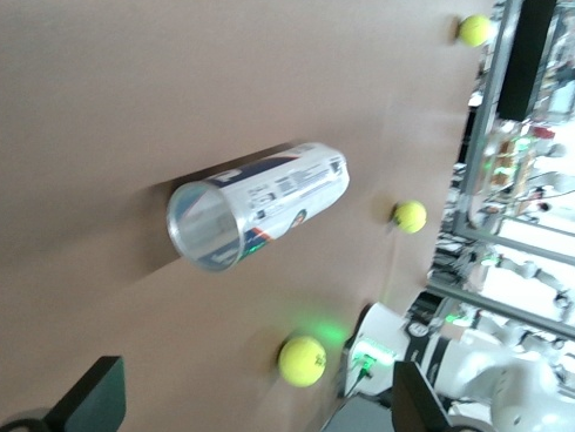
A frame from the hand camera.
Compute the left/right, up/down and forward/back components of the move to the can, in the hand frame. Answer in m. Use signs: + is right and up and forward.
-0.025, +0.044, +0.197

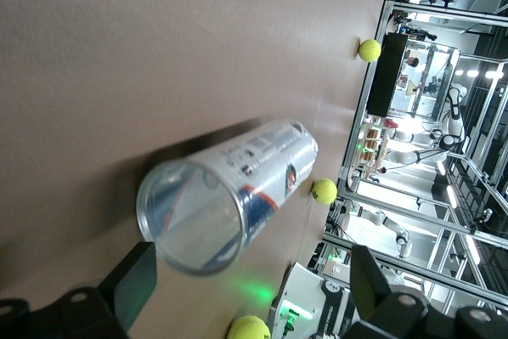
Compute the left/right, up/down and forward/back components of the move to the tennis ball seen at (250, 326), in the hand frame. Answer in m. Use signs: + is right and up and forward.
-0.026, -0.239, +0.294

